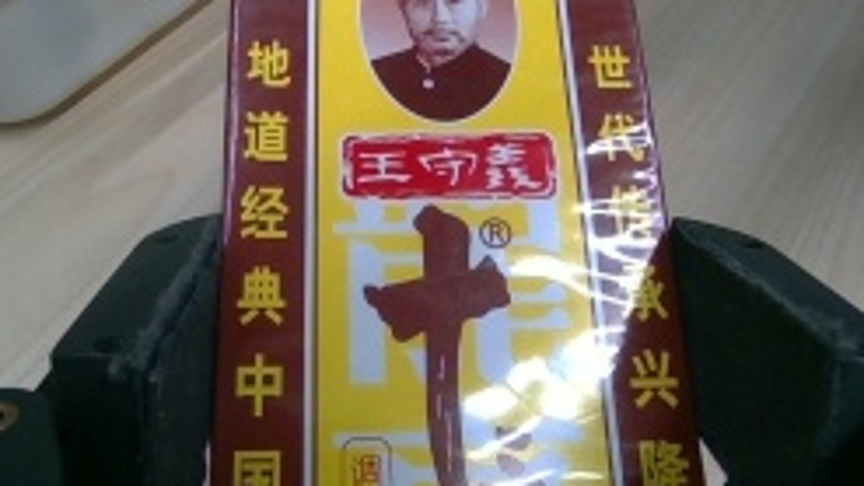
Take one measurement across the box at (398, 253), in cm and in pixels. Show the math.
Physical span ≈ 5.0 cm
Opposite edges: (224, 252), (665, 256)
Span in the image = √((665 - 224)² + (256 - 252)²) = 441 px
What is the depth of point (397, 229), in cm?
8.5
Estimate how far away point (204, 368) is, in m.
0.077
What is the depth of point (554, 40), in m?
0.095
